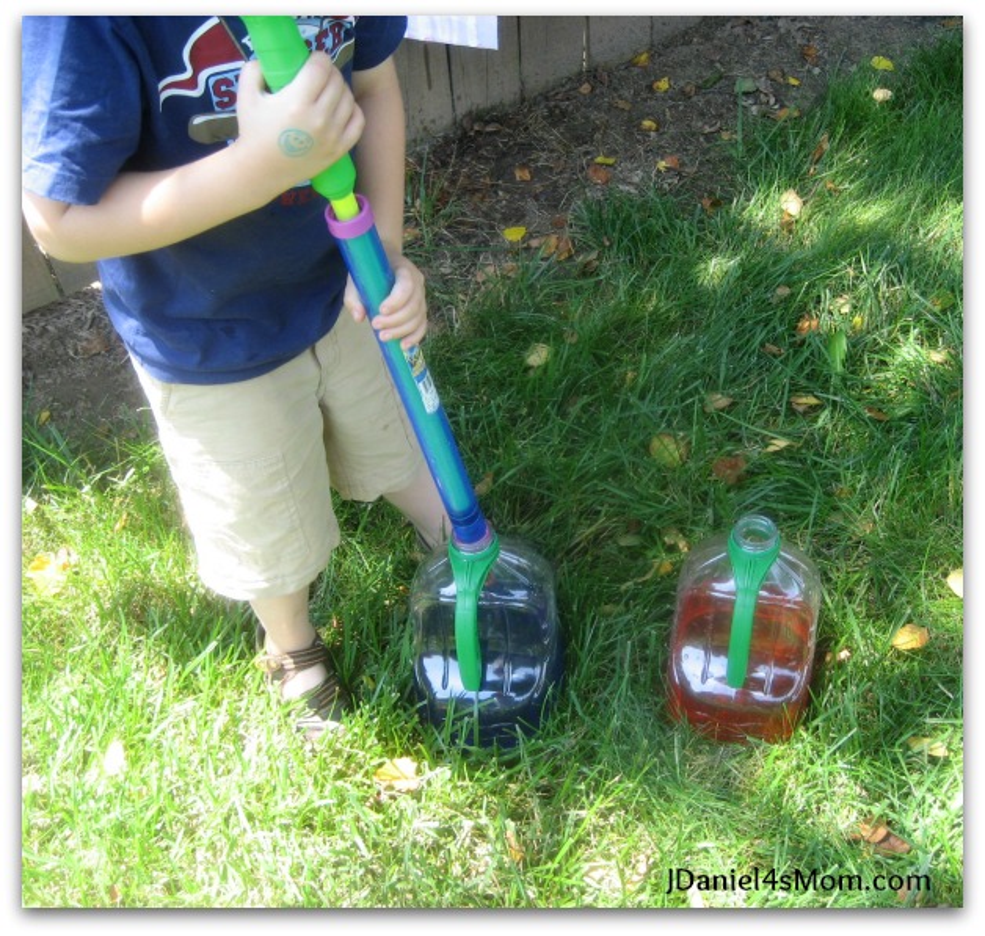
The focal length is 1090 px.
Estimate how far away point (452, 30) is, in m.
2.238
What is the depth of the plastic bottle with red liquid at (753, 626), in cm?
176.8
